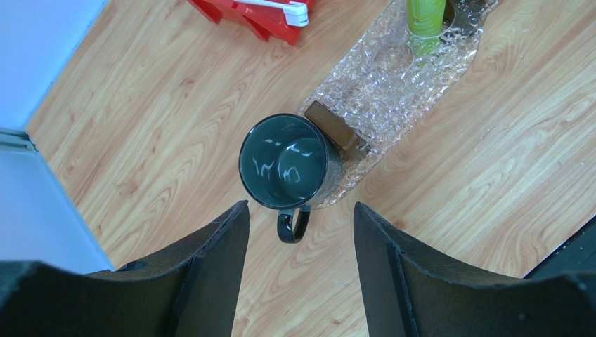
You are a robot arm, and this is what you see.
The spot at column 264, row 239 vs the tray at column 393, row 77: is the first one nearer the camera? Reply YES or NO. NO.
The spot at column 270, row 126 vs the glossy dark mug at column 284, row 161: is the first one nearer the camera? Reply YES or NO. YES.
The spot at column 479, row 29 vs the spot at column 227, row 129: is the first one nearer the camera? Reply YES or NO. YES.
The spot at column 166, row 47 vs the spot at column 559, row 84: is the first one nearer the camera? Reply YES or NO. NO.
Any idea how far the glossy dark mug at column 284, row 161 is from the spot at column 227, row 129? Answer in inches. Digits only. 4.2
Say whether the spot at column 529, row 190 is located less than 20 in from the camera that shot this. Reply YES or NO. YES.
